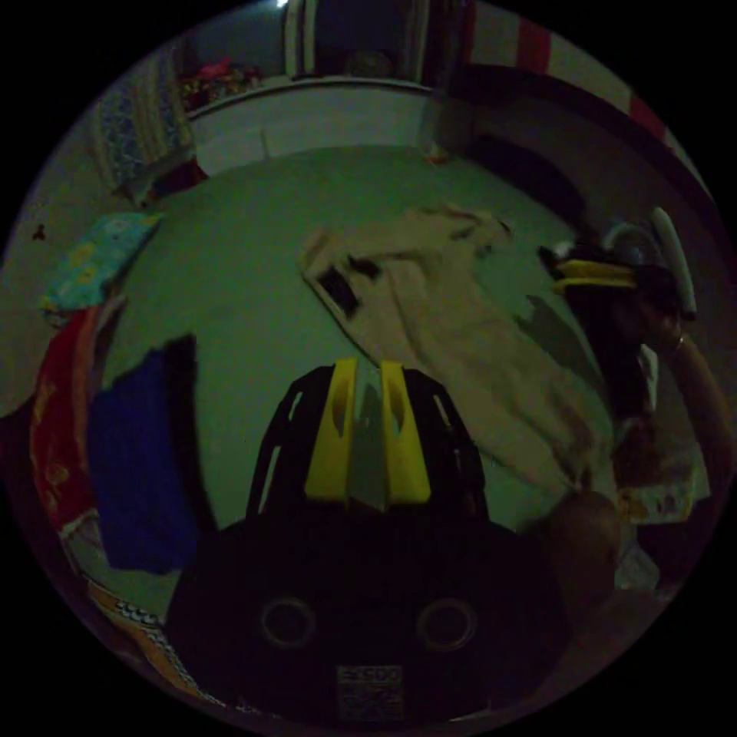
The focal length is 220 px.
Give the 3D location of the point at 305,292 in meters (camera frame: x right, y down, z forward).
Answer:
(-0.128, -0.160, 0.384)

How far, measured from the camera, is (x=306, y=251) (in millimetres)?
416

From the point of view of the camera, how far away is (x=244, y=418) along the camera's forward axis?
0.970 feet

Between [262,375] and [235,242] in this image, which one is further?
[235,242]

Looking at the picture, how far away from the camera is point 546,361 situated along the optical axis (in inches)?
14.15

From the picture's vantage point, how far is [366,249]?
1.394ft

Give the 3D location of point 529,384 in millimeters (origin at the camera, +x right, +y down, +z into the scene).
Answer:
(290, 16, 340)

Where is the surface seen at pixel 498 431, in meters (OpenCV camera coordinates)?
(0.204, 0.089, 0.310)

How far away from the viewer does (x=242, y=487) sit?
26.2 cm

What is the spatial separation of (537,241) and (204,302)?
103.0 centimetres

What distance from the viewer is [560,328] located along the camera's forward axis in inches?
15.76

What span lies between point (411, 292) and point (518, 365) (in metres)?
0.244

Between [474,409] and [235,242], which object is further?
[235,242]

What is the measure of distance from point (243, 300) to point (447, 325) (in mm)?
396

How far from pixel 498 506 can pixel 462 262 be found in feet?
1.602

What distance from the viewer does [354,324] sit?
34.8cm

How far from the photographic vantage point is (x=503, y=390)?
0.333 m

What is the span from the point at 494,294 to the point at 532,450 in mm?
330

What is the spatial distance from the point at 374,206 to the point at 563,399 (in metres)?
0.688

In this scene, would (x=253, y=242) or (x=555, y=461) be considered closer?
(x=555, y=461)

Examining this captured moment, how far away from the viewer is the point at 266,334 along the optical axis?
34.7cm
